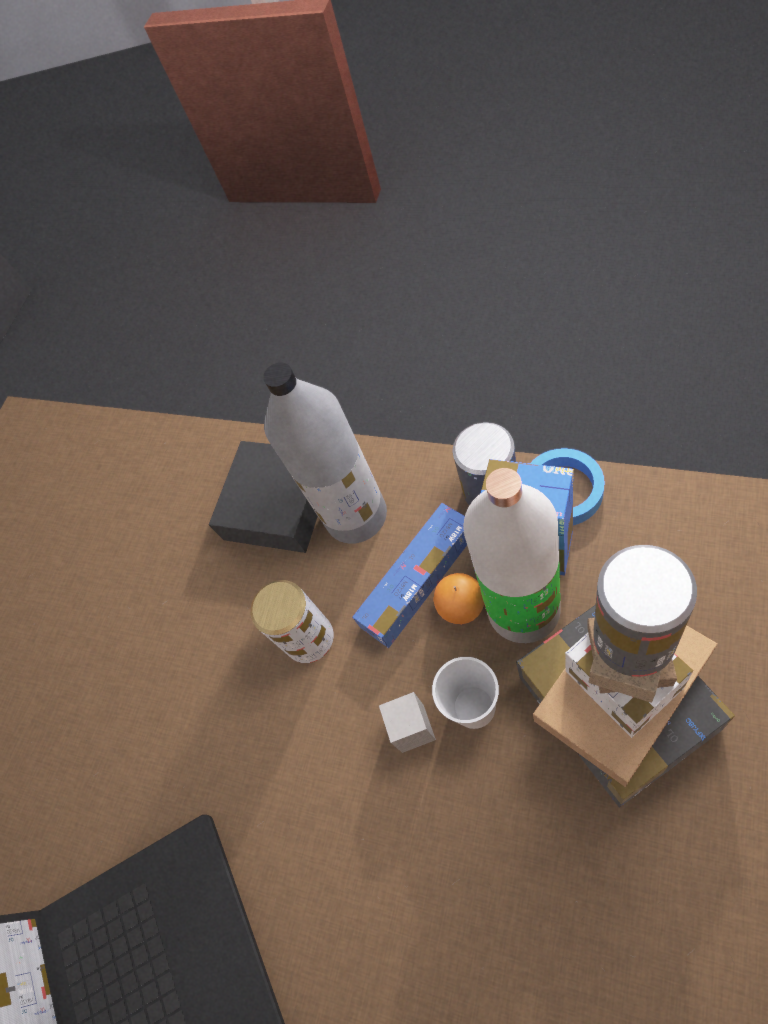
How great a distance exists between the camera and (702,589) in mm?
857

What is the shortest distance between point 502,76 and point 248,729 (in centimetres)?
275.7

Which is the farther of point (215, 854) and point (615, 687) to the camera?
point (215, 854)

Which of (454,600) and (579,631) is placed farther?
(454,600)

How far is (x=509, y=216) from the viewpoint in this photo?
8.009 feet

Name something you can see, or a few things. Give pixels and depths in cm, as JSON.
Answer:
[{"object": "can", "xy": [642, 609], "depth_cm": 50.5}]

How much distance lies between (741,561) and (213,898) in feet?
2.333

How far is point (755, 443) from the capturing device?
188.1 centimetres

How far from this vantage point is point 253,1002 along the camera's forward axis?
29.69 inches

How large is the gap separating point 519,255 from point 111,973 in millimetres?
2167

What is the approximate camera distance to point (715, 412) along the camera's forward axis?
1.946 metres

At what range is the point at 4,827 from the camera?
2.993 feet

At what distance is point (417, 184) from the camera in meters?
2.613

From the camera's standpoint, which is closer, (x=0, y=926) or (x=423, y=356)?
(x=0, y=926)

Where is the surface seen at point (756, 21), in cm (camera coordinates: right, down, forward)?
(132.3, -174.3, 261.3)

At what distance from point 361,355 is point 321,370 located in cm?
13.4

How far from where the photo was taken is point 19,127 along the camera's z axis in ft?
11.122

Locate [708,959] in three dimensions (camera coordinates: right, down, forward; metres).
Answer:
(0.308, 0.424, 0.697)
